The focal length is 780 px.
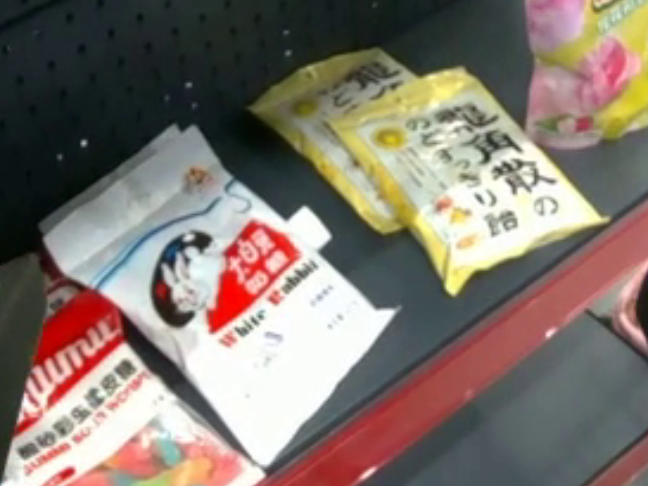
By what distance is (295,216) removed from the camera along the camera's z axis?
56.8cm

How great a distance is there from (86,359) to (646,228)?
0.42 metres

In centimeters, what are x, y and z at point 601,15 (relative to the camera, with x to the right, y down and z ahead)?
(19.5, -15.8, 57.6)

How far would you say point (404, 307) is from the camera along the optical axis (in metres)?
0.54

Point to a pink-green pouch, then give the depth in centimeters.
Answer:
(611,1), 57.4 centimeters

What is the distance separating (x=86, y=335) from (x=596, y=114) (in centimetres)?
41.4

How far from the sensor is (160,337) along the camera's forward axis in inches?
19.84

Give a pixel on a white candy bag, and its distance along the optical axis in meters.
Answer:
(219, 288), 0.517 meters

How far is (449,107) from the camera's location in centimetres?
64.4

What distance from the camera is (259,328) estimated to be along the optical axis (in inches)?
19.90

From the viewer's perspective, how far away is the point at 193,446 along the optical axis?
0.47 meters

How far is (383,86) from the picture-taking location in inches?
26.45

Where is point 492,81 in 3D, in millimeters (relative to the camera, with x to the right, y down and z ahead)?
(145, -138, 702)

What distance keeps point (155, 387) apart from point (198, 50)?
0.29 metres

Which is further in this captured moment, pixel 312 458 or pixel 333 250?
pixel 333 250

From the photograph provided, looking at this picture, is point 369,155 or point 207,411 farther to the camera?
point 369,155

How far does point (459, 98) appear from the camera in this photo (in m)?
0.65

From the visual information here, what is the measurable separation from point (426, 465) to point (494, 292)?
0.41m
